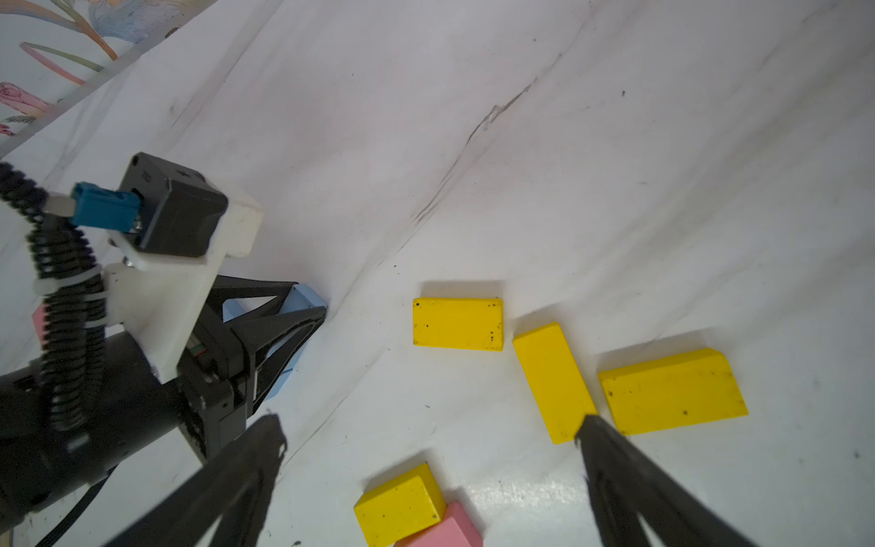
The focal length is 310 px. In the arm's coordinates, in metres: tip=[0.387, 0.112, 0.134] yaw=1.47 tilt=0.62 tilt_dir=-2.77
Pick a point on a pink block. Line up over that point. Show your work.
Pink block: at (457, 519)
Spot straight below the gripper: (484, 356)
Offset right in the picture ≈ -0.017 m
Offset up in the picture ≈ -0.098 m
Picture right, in the arm's axes = (cos(yaw), sin(yaw)) = (cos(1.47), sin(1.47)) = (0.101, 0.995)
Picture up, in the arm's axes = (-sin(yaw), cos(yaw)) = (-0.995, 0.101)
Move = offset right · picture right + offset up · picture up = -0.017 · (0.101, 0.995) + (-0.098) · (-0.995, 0.101) = (0.096, -0.027) m
New position = tip + move = (0.387, 0.112) + (0.096, -0.027) = (0.483, 0.085) m
Distance to move = √(0.096² + (-0.027)²) = 0.100 m
Already lined up (within 0.02 m)? 0.100 ≥ 0.02, so no
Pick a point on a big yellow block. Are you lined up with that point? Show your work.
Big yellow block: at (405, 506)
Spot straight below the gripper: (484, 356)
Offset right in the picture ≈ -0.053 m
Offset up in the picture ≈ -0.096 m
Picture right, in the arm's axes = (cos(yaw), sin(yaw)) = (cos(1.47), sin(1.47)) = (0.101, 0.995)
Picture up, in the arm's axes = (-sin(yaw), cos(yaw)) = (-0.995, 0.101)
Move = offset right · picture right + offset up · picture up = -0.053 · (0.101, 0.995) + (-0.096) · (-0.995, 0.101) = (0.090, -0.062) m
New position = tip + move = (0.387, 0.112) + (0.090, -0.062) = (0.477, 0.050) m
Distance to move = √(0.090² + (-0.062)²) = 0.109 m
Lined up (within 0.02 m)? 0.109 ≥ 0.02, so no
